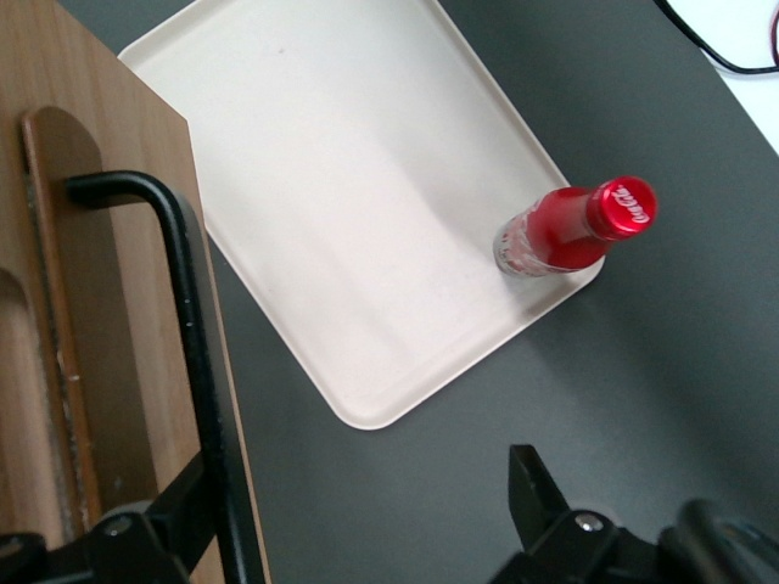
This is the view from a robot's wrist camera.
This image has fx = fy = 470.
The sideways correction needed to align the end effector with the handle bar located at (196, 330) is 4.5 centimetres to the left.
